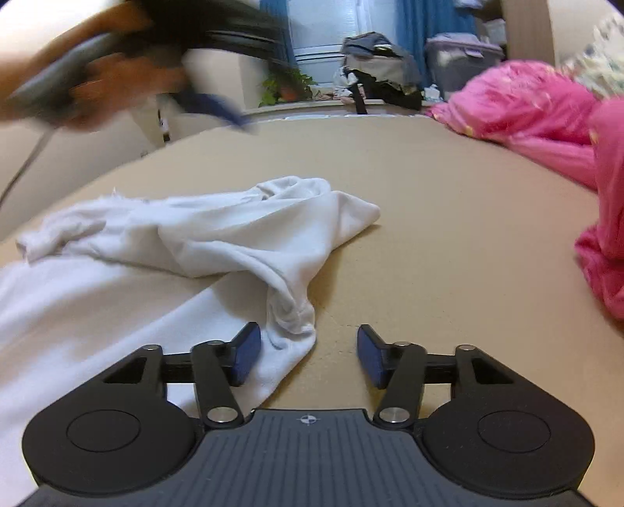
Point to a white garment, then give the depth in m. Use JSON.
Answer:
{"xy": [218, 238], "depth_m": 0.189}

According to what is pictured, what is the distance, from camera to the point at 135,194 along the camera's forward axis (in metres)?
0.524

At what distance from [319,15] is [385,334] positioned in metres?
2.864

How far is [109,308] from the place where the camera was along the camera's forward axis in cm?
20.0

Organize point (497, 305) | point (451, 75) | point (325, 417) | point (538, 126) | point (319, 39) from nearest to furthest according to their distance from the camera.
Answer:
point (325, 417) → point (497, 305) → point (538, 126) → point (451, 75) → point (319, 39)

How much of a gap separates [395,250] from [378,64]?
80.09 inches

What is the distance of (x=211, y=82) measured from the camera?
1749 millimetres

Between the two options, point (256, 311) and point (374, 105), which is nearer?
point (256, 311)

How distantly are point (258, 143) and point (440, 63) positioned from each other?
5.147ft

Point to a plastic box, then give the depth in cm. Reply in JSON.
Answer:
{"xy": [464, 58], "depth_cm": 135.9}

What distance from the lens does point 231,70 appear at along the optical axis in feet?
5.581

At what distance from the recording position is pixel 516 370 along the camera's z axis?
0.452ft

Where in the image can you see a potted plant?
(287, 83)

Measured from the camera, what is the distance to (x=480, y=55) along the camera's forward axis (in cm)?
129.6

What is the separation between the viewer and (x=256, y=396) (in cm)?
12.9

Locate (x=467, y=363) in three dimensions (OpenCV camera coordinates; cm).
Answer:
(4.9, 3.2, 7.9)

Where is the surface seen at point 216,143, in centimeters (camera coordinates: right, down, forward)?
(-32.3, -40.9, 91.4)

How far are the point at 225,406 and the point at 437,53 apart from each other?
2203mm

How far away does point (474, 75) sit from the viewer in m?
1.419

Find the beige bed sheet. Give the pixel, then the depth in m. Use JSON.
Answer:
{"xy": [448, 218], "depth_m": 0.311}

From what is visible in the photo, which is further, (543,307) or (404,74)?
(404,74)
